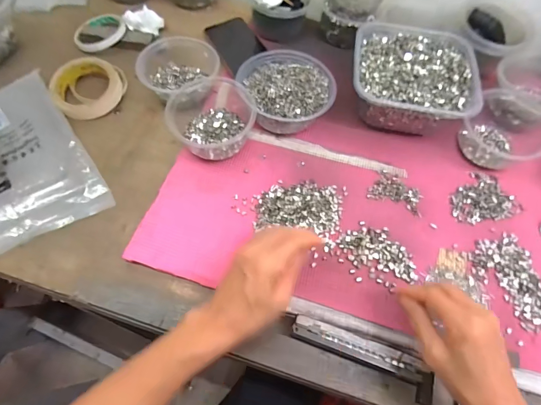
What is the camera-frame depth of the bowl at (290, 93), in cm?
50.2
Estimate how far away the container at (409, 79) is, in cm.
51.9
